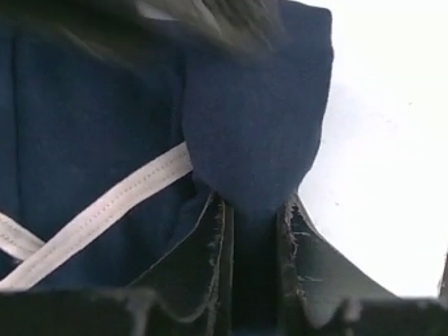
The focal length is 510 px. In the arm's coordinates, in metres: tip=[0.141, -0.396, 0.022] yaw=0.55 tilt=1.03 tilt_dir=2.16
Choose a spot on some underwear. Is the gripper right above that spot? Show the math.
Underwear: at (63, 139)
Spot straight below the gripper: (258, 204)
Error right in the picture ≈ -0.059 m
Error up in the picture ≈ 0.020 m
Picture right, in the arm's axes = (cos(yaw), sin(yaw)) = (cos(0.55), sin(0.55)) = (0.853, 0.523)
Picture up, in the arm's axes = (-sin(yaw), cos(yaw)) = (-0.523, 0.853)
Move = error right × picture right + error up × picture up = -0.059 × (0.853, 0.523) + 0.020 × (-0.523, 0.853) = (-0.061, -0.014) m
Target = tip + move = (0.141, -0.396) + (-0.061, -0.014) = (0.080, -0.410) m
Distance to move = √((-0.061)² + (-0.014)²) = 0.063 m
Lined up (within 0.02 m)? 0.063 ≥ 0.02, so no
